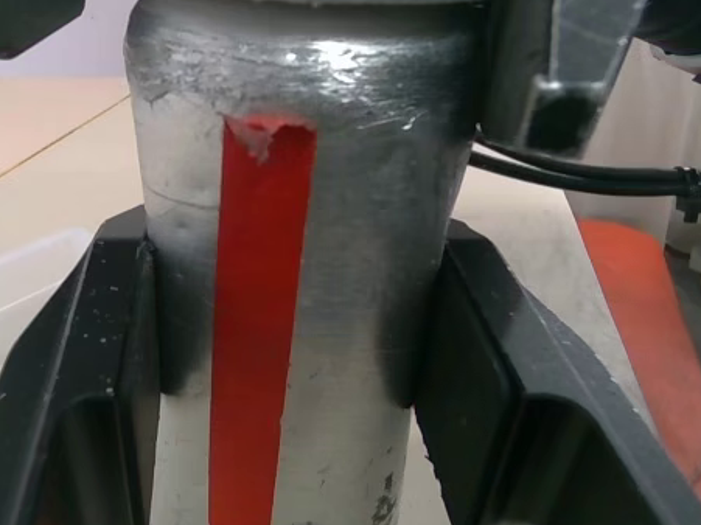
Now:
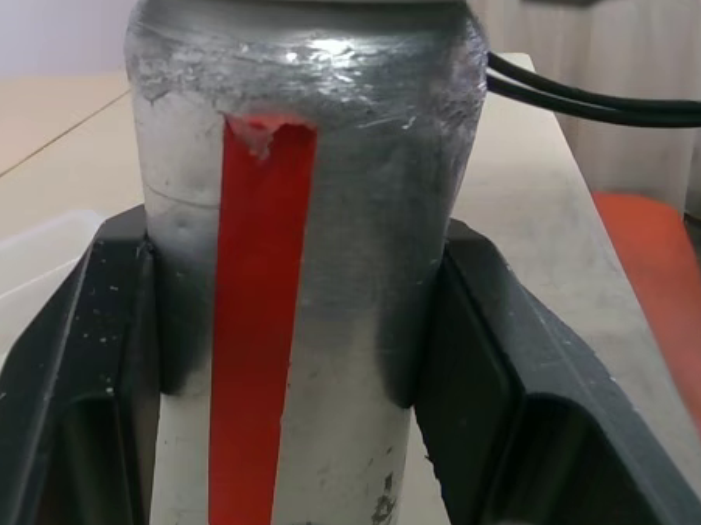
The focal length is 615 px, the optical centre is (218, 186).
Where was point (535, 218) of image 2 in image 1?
[525, 258]
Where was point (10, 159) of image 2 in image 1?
[2, 164]
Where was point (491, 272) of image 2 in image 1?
on the gripper
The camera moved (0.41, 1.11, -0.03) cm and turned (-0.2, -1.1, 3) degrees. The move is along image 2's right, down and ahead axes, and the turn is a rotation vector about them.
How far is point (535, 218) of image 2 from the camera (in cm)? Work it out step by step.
Match in image 1: (525, 258)
Lens distortion: small
Corrected for the turn = (525, 258) rotated by (0.2, 1.1, -3) degrees = (543, 240)
Disparity in y = 240 − 218 = 22 px
Pixels from centre = 240 − 186 = 54 px
Depth = (focal length × move down − pixels from centre × move ahead) / disparity = (615 × 1.11 − 54 × (-0.03)) / 22 = (682.65 − (-1.62)) / 22 = 684.27 / 22 = 31.1 cm
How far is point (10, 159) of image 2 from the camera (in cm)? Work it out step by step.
Match in image 1: (2, 164)
Lens distortion: small
Corrected for the turn = (2, 164) rotated by (0.2, 1.1, -3) degrees = (14, 173)
Disparity in y = 173 − 159 = 14 px
Pixels from centre = 173 − 186 = -13 px
Depth = (focal length × move down − pixels from centre × move ahead) / disparity = (615 × 1.11 − (-13) × (-0.03)) / 14 = (682.65 − 0.39) / 14 = 682.26 / 14 = 48.7 cm
